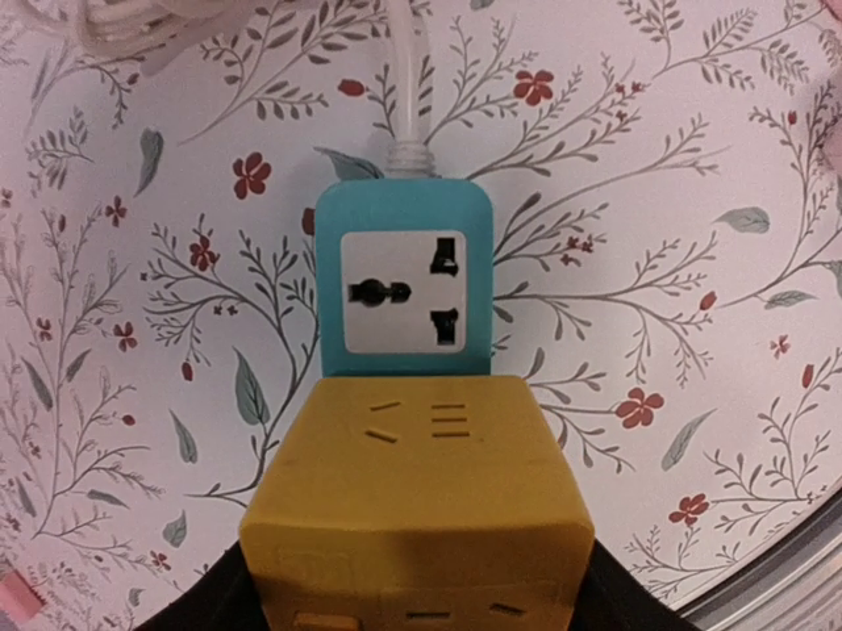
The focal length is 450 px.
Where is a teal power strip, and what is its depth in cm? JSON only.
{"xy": [404, 246], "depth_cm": 11.7}
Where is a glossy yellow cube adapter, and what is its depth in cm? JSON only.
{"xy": [416, 506], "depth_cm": 6.6}
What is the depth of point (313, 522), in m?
0.063
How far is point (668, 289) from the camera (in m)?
0.144
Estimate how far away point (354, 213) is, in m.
0.116
